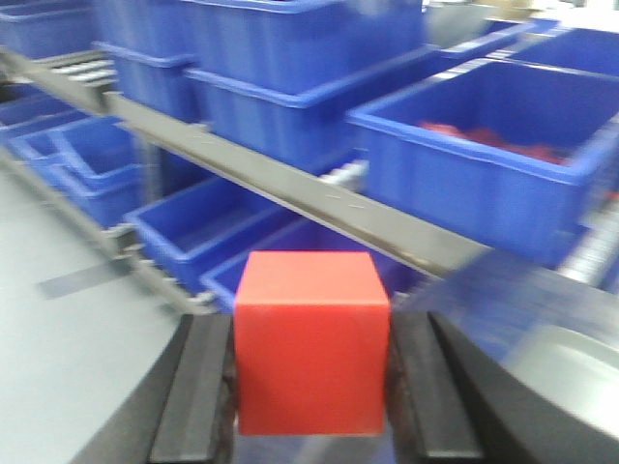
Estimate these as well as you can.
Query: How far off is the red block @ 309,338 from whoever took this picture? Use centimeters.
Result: I'd say 10.8 cm.
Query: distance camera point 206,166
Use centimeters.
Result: 119.5 cm.
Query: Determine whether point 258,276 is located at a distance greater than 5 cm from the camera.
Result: yes
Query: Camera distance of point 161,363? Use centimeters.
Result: Approximately 9.7 cm.
